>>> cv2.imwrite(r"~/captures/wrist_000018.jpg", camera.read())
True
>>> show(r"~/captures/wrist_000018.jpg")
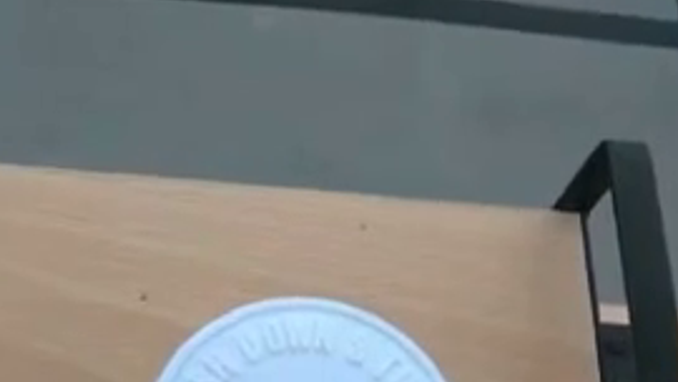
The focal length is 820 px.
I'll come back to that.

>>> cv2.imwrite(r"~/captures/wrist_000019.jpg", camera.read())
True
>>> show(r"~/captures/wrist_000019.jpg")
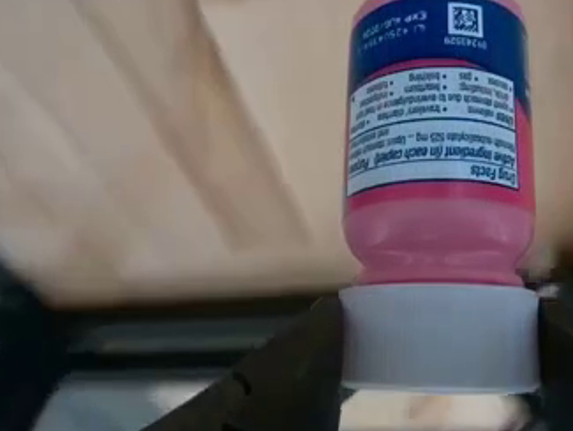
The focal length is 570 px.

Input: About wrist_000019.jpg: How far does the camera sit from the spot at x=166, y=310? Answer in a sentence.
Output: The spot at x=166, y=310 appears at a camera distance of 36 centimeters.
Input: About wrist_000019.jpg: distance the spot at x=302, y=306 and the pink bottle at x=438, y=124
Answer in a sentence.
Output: The segment joining the spot at x=302, y=306 and the pink bottle at x=438, y=124 has a length of 24 centimeters.
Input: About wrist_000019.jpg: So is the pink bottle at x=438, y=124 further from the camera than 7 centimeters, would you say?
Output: yes
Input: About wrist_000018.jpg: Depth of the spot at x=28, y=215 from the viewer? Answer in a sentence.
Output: The camera is separated from the spot at x=28, y=215 by 23 centimeters.
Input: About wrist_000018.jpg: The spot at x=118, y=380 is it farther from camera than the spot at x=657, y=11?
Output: no
